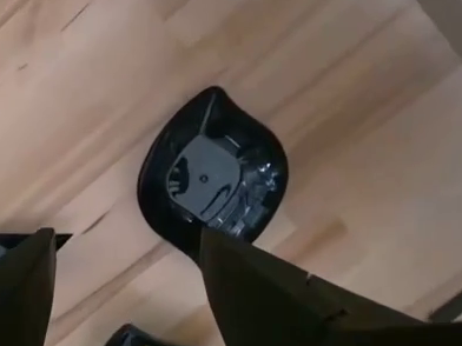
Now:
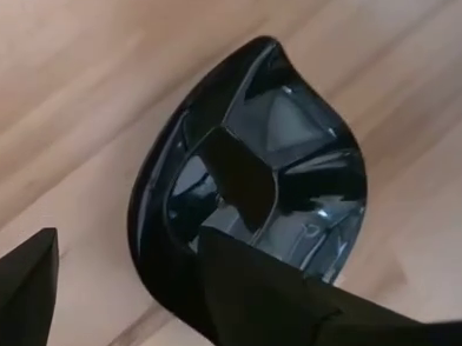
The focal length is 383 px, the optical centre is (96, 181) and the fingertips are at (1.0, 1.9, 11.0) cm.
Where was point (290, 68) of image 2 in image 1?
[232, 104]
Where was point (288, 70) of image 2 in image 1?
[231, 105]
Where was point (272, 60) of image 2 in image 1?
[220, 100]
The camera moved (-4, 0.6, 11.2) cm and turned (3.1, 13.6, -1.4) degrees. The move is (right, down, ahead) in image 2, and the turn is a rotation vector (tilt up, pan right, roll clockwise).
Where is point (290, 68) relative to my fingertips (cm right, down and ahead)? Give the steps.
In image 1: (232, 104)
Lens distortion: small
With the camera's turn undone = (232, 104) rotated by (-3.1, -13.6, 1.4) degrees = (137, 131)
Parallax in x = 137 − 290 = -153 px
Pixels from centre = 137 − 96 = 41 px
Depth = (focal length × move right − pixels from centre × move ahead) / parallax = (383 × (-4) − 41 × 11.2) / (-153) = (-1532 − 459.2) / (-153) = -1991.2 / (-153) = 13.0 cm
Right of the camera = (x − centre x) × depth / focal length = (290 − 96) × 13.0 / 383 = 6.6 cm
Down from the camera = (y − centre y) × depth / focal length = (68 − 181) × 13.0 / 383 = -3.8 cm
From the fingertips = (right, down, depth) − fingertips = (6.6, -3.8, 13.0) − (1.0, 1.9, 11.0) = (5.6, -5.7, 2.0) cm
Between the fingers? no
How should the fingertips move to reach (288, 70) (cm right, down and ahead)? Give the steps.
In image 1: (231, 105)
Lens distortion: small
With the camera's turn undone = (231, 105) rotated by (-3.1, -13.6, 1.4) degrees = (136, 132)
Parallax in x = 136 − 288 = -152 px
Pixels from centre = 136 − 96 = 40 px
Depth = (focal length × move right − pixels from centre × move ahead) / parallax = (383 × (-4) − 40 × 11.2) / (-152) = (-1532 − 448) / (-152) = -1980 / (-152) = 13.0 cm
Right of the camera = (x − centre x) × depth / focal length = (288 − 96) × 13.0 / 383 = 6.5 cm
Down from the camera = (y − centre y) × depth / focal length = (70 − 181) × 13.0 / 383 = -3.8 cm
From the fingertips = (right, down, depth) − fingertips = (6.5, -3.8, 13.0) − (1.0, 1.9, 11.0) = (5.5, -5.7, 2.0) cm
Between the fingers? no
